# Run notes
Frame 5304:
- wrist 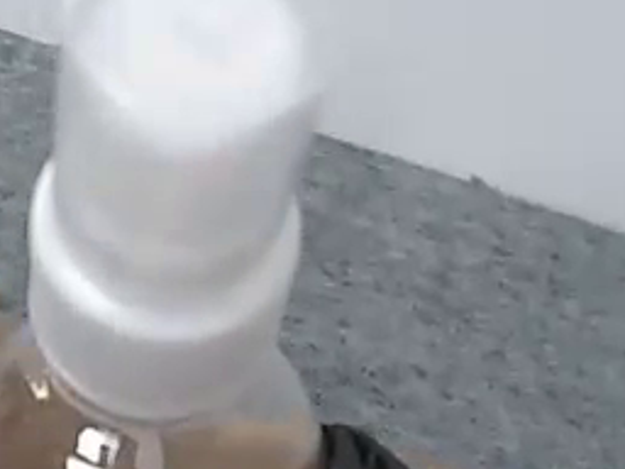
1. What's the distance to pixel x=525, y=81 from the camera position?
16.0 in
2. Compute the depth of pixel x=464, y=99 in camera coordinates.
16.4 in
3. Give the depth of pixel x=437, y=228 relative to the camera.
16.5 in
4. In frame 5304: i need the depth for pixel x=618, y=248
16.7 in
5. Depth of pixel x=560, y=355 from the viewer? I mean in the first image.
15.5 in
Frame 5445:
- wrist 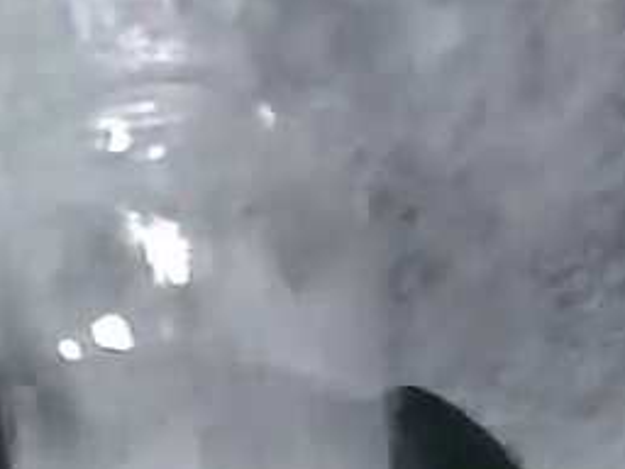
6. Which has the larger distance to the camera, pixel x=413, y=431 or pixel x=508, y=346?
Pixel x=508, y=346
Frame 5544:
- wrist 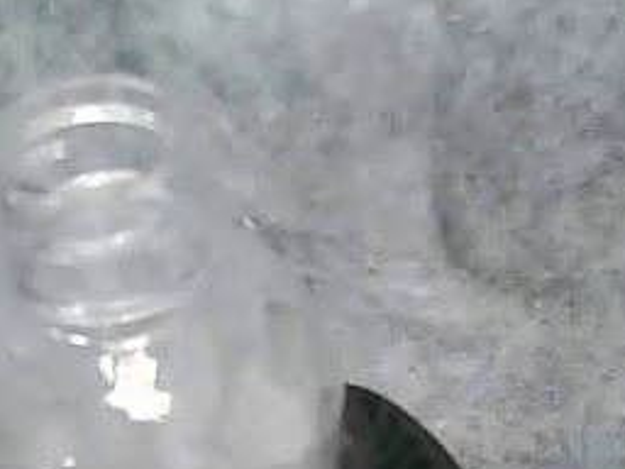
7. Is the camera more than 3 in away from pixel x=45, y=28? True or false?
True
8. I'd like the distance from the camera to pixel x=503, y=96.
7.1 in
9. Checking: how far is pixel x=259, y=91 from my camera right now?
7.0 in
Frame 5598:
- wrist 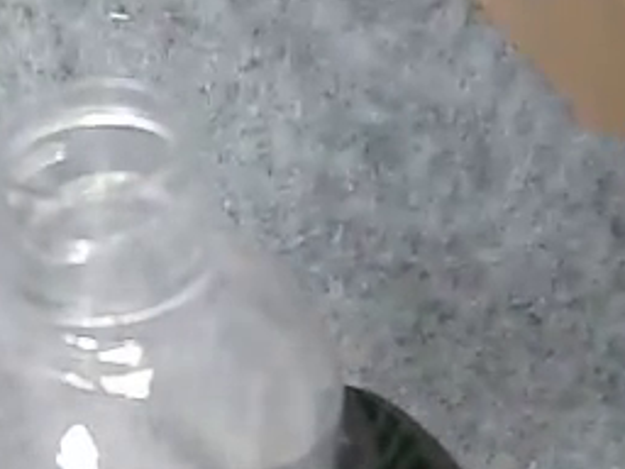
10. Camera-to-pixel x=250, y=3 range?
7.5 in
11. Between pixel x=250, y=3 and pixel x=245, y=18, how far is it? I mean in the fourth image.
0.1 in
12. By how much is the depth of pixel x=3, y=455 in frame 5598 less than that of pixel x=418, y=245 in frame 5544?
3.2 in
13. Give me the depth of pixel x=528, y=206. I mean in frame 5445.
5.3 in
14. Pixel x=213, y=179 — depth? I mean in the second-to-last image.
7.4 in
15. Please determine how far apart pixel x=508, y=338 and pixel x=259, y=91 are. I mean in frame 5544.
2.7 in
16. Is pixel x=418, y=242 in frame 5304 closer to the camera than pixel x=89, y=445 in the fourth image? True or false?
False
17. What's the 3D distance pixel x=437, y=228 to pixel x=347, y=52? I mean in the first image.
2.9 in
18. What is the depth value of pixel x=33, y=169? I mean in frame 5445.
4.9 in
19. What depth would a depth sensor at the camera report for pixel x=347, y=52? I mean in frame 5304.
16.5 in
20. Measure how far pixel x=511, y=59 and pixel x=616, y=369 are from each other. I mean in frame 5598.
2.4 in
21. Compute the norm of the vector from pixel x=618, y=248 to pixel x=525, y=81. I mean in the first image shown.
2.8 in
